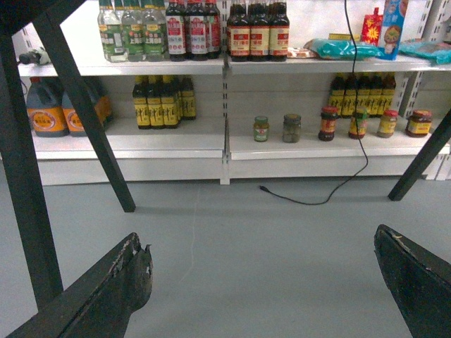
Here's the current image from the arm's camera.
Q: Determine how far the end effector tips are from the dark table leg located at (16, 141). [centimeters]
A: 44.4 centimeters in a straight line.
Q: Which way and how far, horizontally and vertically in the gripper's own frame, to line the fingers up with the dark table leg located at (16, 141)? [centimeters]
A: Move 31.3 centimeters left and 9.7 centimeters down.
